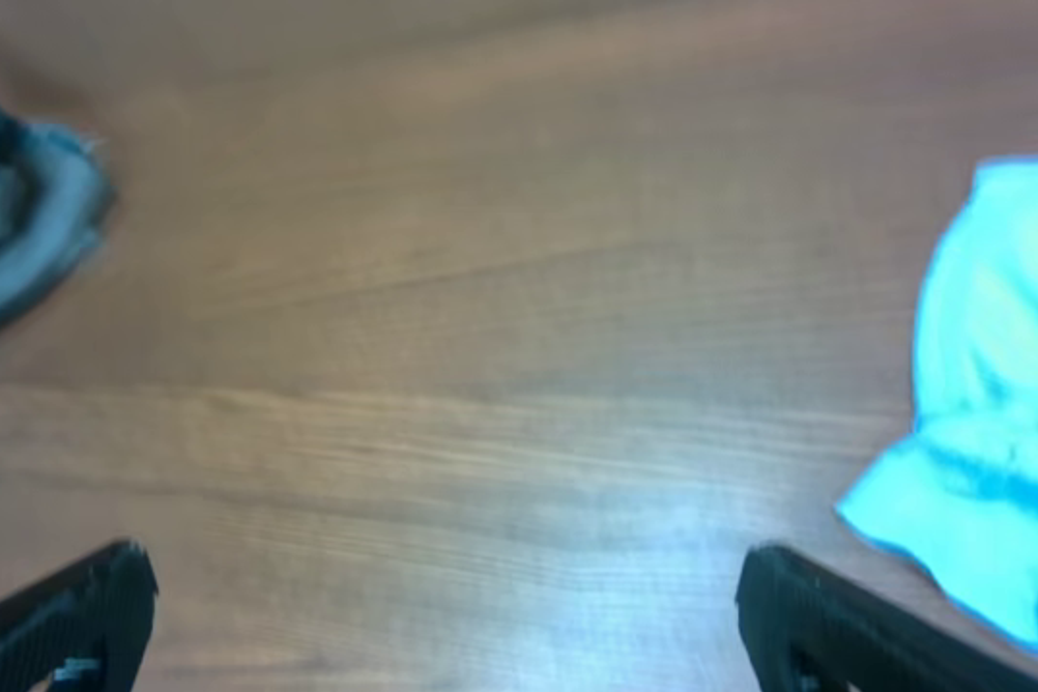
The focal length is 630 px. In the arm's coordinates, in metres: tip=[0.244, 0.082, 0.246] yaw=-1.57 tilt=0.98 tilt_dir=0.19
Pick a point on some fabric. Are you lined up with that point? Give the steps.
Fabric: at (959, 501)
Spot straight below the gripper: (590, 669)
Gap right in the picture ≈ 0.177 m
Gap up in the picture ≈ 0.067 m
Picture right, in the arm's axes = (cos(yaw), sin(yaw)) = (cos(-1.57), sin(-1.57)) = (0.001, -1.000)
Picture up, in the arm's axes = (-sin(yaw), cos(yaw)) = (1.000, 0.001)
Move = gap right × picture right + gap up × picture up = 0.177 × (0.001, -1.000) + 0.067 × (1.000, 0.001) = (0.067, -0.177) m
Goal = tip + move = (0.244, 0.082) + (0.067, -0.177) = (0.311, -0.095) m
Length of the move = √(0.067² + (-0.177)²) = 0.189 m
Lined up (within 0.02 m)? 0.189 ≥ 0.02, so no
